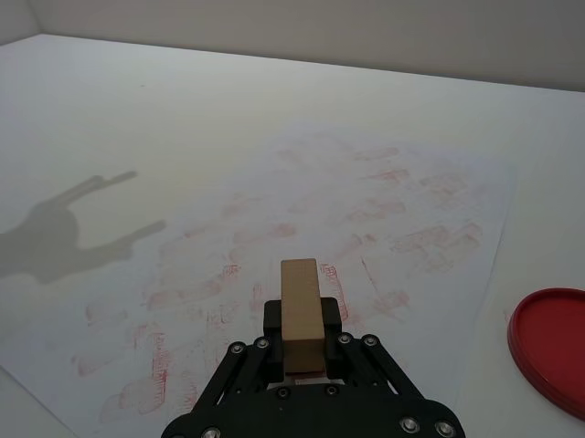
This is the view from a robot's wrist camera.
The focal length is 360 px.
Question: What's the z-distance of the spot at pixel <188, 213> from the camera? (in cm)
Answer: 27.3 cm, roughly.

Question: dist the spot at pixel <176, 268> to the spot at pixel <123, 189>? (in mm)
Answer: I get 115 mm.

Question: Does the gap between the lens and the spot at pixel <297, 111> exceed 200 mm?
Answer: Yes.

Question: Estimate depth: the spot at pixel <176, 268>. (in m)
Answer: 0.233 m, roughly.

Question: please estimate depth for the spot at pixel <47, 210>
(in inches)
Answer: It's roughly 11.5 in from the lens.

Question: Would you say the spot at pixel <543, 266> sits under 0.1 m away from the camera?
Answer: No.

